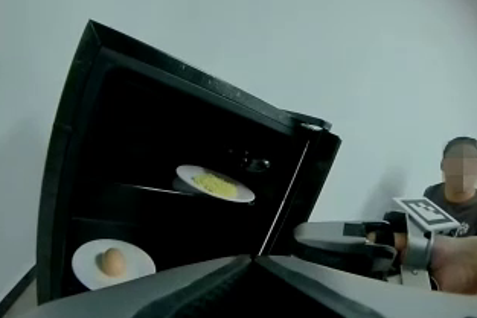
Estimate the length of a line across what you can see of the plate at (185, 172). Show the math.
Real span ≈ 14.7 cm
Edges: (177, 172), (254, 197)
Apparent span = √((254 − 177)² + (197 − 172)²) = 81 px
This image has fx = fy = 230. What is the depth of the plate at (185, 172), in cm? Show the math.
Depth = focal length × real span ÷ apparent span = 230 × 14.7 ÷ 81 = 41.7 cm
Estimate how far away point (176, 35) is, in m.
0.86
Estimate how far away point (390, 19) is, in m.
1.06
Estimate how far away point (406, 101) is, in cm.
115.6
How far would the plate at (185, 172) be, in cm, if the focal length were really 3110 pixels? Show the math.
Depth = focal length × real span ÷ apparent span = 3110 × 14.7 ÷ 81 = 564.4 cm
